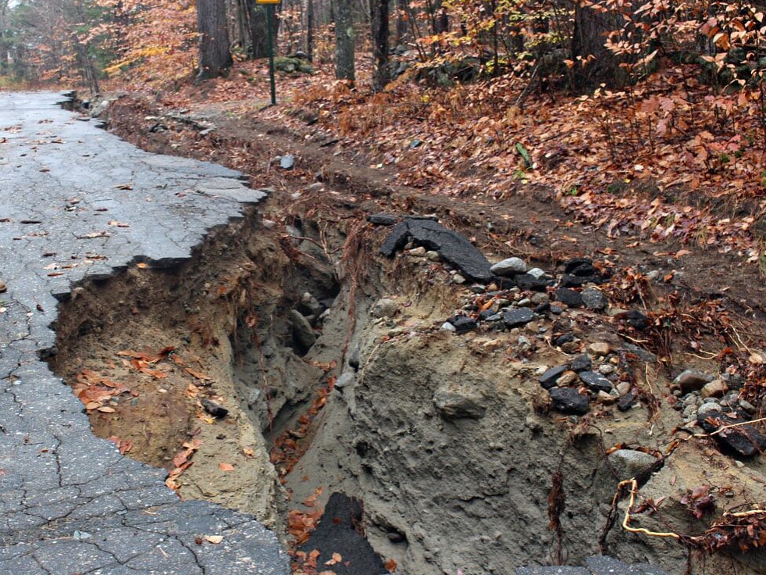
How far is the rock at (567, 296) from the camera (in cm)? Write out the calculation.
Edge pixels: (555, 291), (583, 304)
Physical size: about 23.4 cm
Size in pixels = sqrt((583 - 555)^2 + (304 - 291)^2) = 31 px
Focal length: about 740 px
Depth = focal length * physical size / size in pixels = 740 * 23.4 / 31 = 558.6 cm
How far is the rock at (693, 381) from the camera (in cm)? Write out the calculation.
Edge pixels: (672, 381), (709, 381)
Physical size: about 23.0 cm
Size in pixels = 709 - 672 = 37 px
Depth = focal length * physical size / size in pixels = 740 * 23.0 / 37 = 460.0 cm
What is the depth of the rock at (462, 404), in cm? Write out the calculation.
Edge pixels: (432, 399), (486, 409)
Physical size: about 39.5 cm
Size in pixels = sqrt((486 - 432)^2 + (409 - 399)^2) = 55 px
Depth = focal length * physical size / size in pixels = 740 * 39.5 / 55 = 531.5 cm
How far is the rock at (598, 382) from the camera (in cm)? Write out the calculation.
Edge pixels: (579, 373), (612, 388)
Physical size: about 23.4 cm
Size in pixels = sqrt((612 - 579)^2 + (388 - 373)^2) = 36 px
Depth = focal length * physical size / size in pixels = 740 * 23.4 / 36 = 481.0 cm
